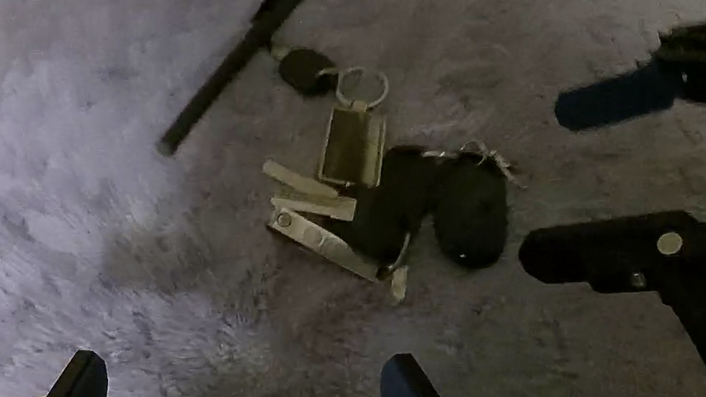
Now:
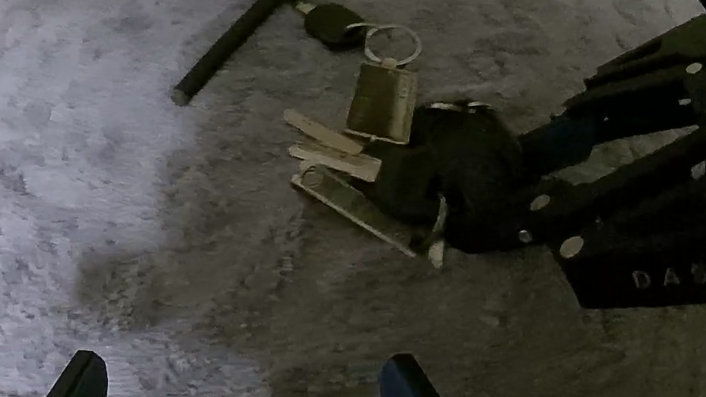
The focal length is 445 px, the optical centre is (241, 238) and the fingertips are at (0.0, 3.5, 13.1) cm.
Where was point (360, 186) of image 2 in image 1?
[331, 226]
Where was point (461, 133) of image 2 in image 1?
[427, 171]
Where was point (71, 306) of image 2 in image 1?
[75, 342]
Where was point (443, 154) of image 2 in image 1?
[410, 193]
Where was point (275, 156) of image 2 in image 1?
[252, 202]
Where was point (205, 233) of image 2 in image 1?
[190, 276]
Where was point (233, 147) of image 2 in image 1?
[214, 195]
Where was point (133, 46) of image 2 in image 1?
[121, 96]
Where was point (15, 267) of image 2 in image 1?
[23, 306]
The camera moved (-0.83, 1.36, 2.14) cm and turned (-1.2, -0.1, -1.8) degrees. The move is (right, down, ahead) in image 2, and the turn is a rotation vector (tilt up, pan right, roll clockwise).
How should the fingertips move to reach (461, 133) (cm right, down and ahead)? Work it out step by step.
Same point in image 1: (427, 171)
Lens distortion: too large to triangulate
Estimated depth ≈ 16.2 cm
Right of the camera ≈ 8.9 cm
Down from the camera ≈ -4.3 cm
Offset = (right, down, depth) - fingertips = (8.9, -4.3, 16.2) - (0.0, 3.5, 13.1) = (8.9, -7.8, 3.1) cm
Would the fingertips close on that exact spot? no
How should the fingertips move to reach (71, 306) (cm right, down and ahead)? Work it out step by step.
Same point in image 1: (75, 342)
Lens distortion: too large to triangulate
Estimated depth ≈ 16.8 cm
Right of the camera ≈ -6.8 cm
Down from the camera ≈ 2.7 cm
Offset = (right, down, depth) - fingertips = (-6.8, 2.7, 16.8) - (0.0, 3.5, 13.1) = (-6.8, -0.8, 3.7) cm
Would the fingertips close on that exact spot? no
